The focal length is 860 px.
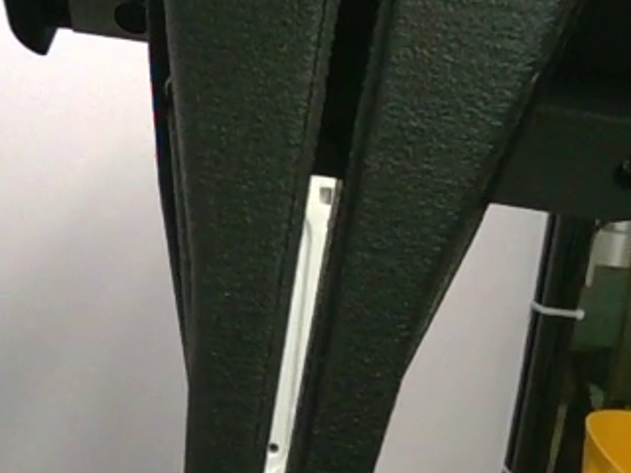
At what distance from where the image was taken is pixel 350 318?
0.243ft

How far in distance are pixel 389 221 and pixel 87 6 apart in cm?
7.1

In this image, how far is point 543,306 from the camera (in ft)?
2.59

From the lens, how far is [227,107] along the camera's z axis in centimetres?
6.9

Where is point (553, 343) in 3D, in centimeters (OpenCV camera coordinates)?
(21.3, 9.9, 79.2)

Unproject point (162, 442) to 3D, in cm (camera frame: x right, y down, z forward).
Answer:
(-14.1, 19.0, 76.8)

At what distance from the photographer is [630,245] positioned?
2.581 feet

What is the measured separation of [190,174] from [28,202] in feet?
2.28

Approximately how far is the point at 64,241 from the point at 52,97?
121 mm

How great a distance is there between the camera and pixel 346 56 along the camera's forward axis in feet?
0.28

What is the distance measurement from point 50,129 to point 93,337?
0.606ft

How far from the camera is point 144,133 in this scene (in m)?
0.73

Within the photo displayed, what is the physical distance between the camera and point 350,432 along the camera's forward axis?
3.02 inches

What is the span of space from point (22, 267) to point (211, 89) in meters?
0.71

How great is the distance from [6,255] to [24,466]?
0.20 metres

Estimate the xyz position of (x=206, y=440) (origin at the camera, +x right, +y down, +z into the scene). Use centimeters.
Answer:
(-1.0, 1.8, 7.4)

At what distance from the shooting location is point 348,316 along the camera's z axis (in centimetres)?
7.4

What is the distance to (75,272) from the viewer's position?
0.74 m
